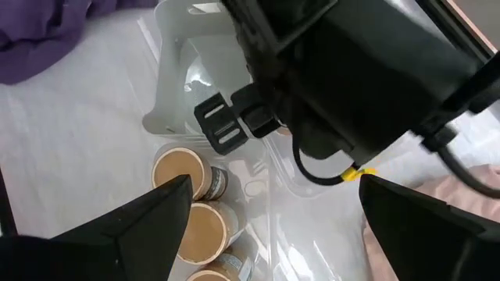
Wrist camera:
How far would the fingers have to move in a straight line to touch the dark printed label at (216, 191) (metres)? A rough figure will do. 0.20 metres
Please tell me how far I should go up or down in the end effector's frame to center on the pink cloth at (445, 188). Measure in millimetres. down 96 millimetres
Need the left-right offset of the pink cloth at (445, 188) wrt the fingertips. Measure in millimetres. right 206 millimetres
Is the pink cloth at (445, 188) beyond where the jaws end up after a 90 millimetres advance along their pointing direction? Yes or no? yes
